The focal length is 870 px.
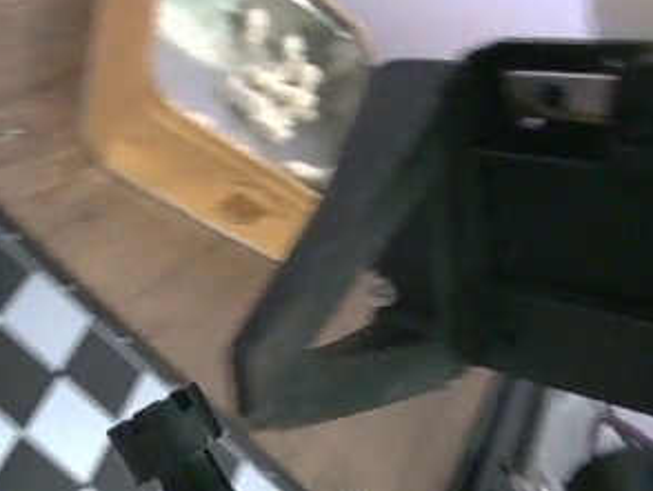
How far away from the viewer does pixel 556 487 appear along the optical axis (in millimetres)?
644

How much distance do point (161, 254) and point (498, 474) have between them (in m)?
0.279

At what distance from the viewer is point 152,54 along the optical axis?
41.4 centimetres

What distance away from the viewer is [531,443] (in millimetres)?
639

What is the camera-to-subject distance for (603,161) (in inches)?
6.51

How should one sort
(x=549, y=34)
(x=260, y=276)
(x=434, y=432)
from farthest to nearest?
(x=549, y=34), (x=434, y=432), (x=260, y=276)

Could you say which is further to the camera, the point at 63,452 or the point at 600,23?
the point at 63,452

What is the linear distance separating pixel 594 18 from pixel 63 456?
0.247 m

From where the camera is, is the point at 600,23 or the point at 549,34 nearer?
the point at 600,23

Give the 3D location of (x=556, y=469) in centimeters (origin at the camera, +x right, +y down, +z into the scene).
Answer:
(16.9, 16.6, 65.8)

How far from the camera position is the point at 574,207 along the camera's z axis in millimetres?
173

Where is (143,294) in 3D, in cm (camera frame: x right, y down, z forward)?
(-8.9, 2.4, 41.8)

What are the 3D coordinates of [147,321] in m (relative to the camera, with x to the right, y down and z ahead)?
(-0.086, 0.036, 0.411)

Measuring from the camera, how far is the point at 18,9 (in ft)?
1.435

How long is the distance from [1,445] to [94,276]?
0.359 feet

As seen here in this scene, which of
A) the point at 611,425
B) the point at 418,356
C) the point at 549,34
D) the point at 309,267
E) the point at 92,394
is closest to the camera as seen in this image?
the point at 309,267

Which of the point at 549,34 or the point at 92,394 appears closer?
the point at 92,394

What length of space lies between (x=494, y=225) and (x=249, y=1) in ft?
1.446

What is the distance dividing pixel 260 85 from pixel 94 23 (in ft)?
0.401

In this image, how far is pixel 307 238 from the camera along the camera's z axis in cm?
14.0

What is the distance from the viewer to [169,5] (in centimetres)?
54.7

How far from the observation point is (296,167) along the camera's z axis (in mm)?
550

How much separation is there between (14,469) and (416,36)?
510 millimetres
